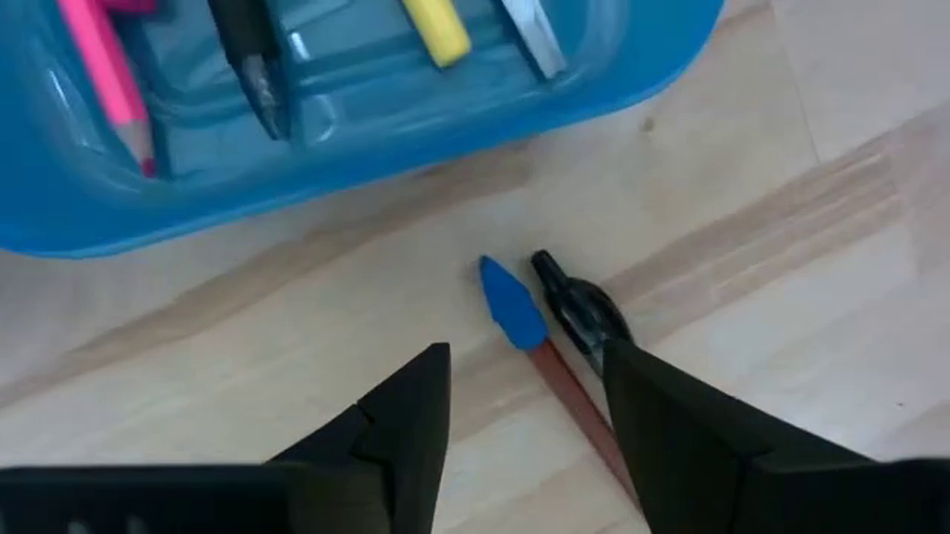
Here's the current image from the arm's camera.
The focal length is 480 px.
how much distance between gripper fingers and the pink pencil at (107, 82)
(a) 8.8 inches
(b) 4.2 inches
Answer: b
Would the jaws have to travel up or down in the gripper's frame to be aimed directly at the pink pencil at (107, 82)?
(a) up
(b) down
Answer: a
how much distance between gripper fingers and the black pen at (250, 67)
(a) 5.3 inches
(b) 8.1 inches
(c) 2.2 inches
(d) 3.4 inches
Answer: d
